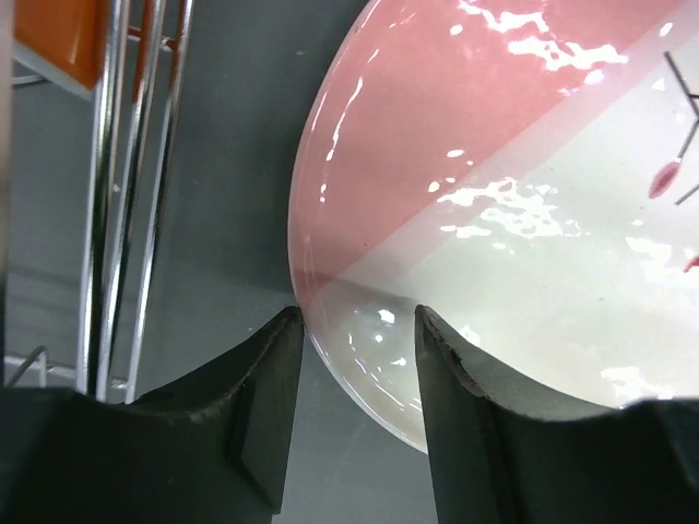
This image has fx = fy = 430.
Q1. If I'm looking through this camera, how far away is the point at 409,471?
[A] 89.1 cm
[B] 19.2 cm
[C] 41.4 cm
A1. B

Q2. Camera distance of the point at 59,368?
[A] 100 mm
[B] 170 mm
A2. B

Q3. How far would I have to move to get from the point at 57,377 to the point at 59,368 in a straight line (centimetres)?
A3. 0.5 cm

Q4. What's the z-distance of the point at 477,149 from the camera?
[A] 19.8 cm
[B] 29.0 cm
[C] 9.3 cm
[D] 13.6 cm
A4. D

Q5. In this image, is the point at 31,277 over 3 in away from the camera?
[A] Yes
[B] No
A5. A

